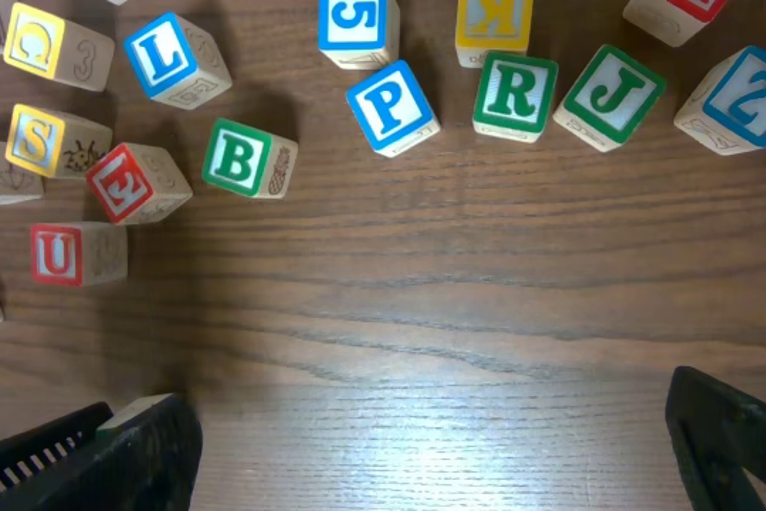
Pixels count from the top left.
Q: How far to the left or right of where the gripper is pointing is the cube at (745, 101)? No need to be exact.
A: Estimate: 0.13 m to the right.
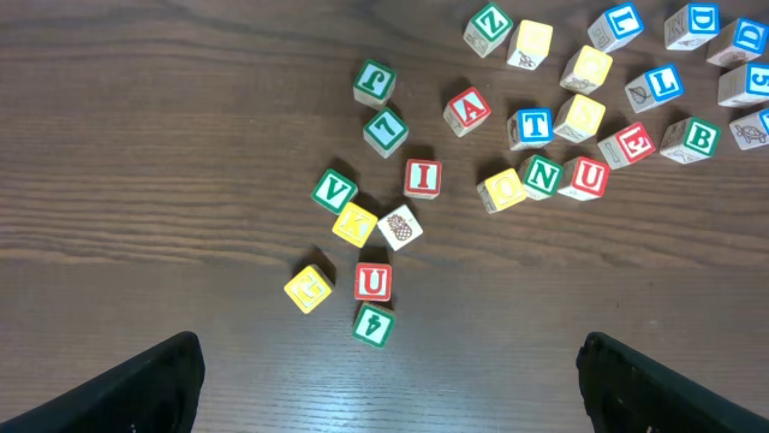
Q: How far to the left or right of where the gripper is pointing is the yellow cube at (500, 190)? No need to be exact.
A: Estimate: 0.10 m to the right.
